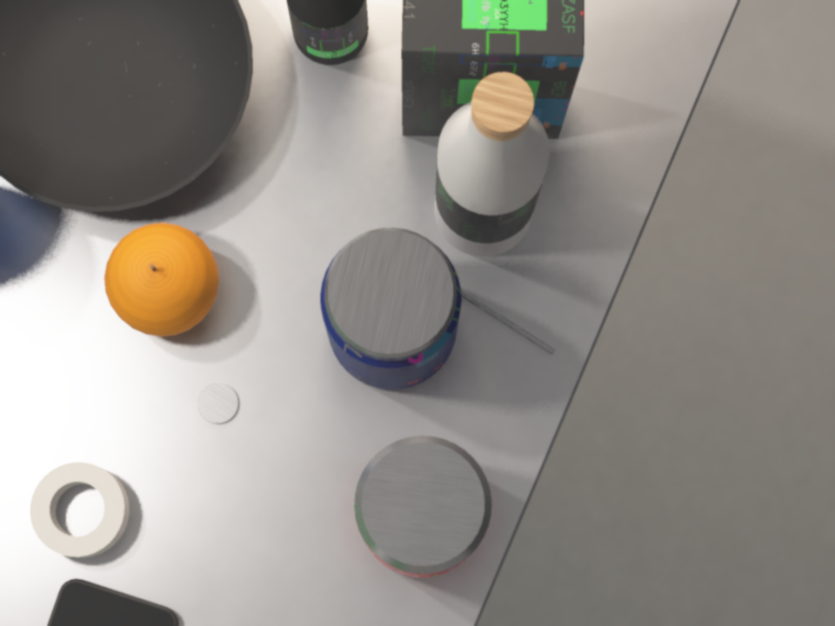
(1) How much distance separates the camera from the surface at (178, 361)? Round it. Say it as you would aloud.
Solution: One hundred eight centimetres.
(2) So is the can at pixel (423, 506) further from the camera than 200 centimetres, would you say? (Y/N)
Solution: N.
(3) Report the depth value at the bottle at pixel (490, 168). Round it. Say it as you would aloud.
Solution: Ninety-two centimetres.
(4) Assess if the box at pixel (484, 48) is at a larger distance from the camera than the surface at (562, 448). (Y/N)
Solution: N.
